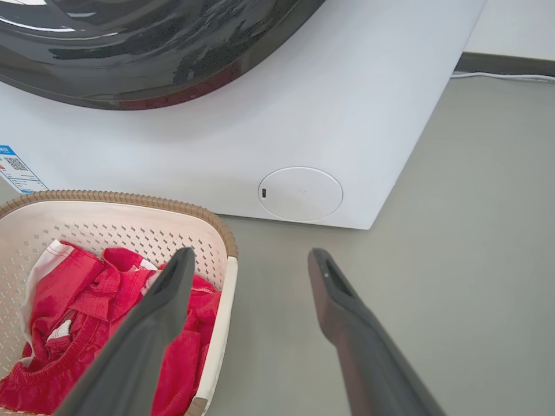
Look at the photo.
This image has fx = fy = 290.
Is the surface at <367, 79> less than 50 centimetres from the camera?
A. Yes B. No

A

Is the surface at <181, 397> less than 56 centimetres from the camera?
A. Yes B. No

A

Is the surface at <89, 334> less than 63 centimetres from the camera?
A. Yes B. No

A

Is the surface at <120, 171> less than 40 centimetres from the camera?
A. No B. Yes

B

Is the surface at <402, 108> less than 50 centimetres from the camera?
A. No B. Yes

B

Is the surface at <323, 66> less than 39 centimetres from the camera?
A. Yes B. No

A

